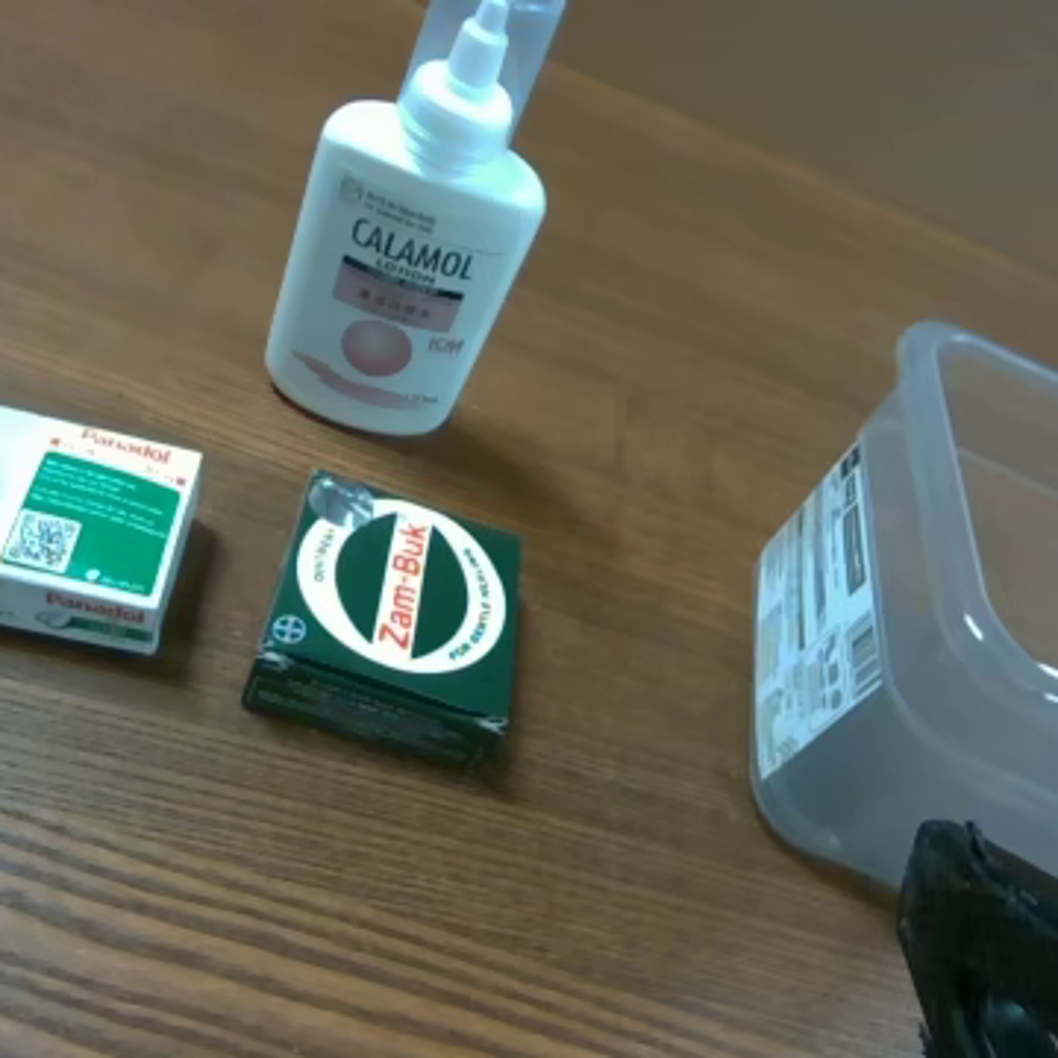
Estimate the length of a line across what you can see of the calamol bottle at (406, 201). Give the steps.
Real span ≈ 6.2 cm
Edges: (311, 177), (536, 235)
Span in pixels = √((536 - 311)² + (235 - 177)²) = 232 px
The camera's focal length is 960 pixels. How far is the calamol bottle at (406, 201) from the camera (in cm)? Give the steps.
Depth = focal length · real span / span in pixels = 960 · 6.2 / 232 = 25.7 cm
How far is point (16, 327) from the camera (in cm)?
29.0
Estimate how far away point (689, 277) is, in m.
0.445
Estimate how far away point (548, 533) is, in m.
0.310
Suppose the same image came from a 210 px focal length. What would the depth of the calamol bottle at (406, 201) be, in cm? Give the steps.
Depth = focal length · real span / span in pixels = 210 · 6.2 / 232 = 5.6 cm
